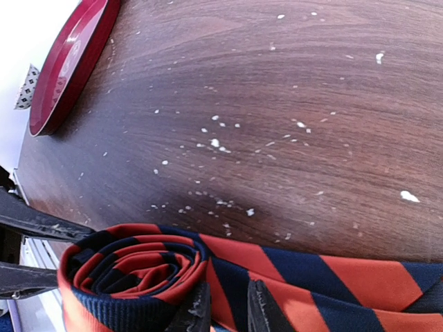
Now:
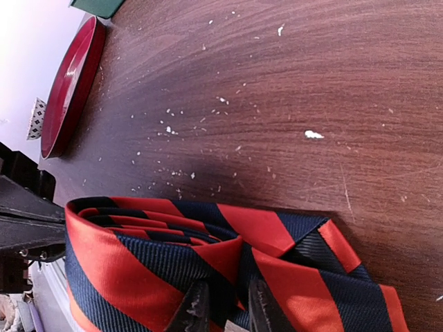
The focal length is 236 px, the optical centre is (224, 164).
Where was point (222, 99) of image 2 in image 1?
[301, 124]
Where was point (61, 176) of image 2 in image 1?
[51, 159]
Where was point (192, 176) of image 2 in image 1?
[250, 212]
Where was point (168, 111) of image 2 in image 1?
[215, 118]
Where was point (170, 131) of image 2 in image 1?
[218, 146]
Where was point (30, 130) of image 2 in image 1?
[18, 99]
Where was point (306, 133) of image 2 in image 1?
[403, 193]
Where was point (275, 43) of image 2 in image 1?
[374, 71]
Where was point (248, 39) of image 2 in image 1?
[338, 55]
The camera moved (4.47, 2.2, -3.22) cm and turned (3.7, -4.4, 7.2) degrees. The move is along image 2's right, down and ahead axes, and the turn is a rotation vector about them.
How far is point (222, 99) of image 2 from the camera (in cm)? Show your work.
Match in image 1: (301, 124)
Lens distortion: small
With the camera's turn undone = (301, 124) rotated by (-3.7, 4.4, -7.2) degrees = (316, 128)
Parallax in x = 316 - 222 = 94 px
Pixels from centre = 316 - 224 = 92 px
Depth = (focal length * move right - pixels from centre * move ahead) / parallax = (236 * 4.47 - 92 * (-3.22)) / 94 = (1054.92 - (-296.24)) / 94 = 1351.16 / 94 = 14.4 cm
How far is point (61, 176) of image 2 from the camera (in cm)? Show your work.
Match in image 1: (51, 159)
Lens distortion: too large to triangulate
Depth by eye ≈ 33.7 cm
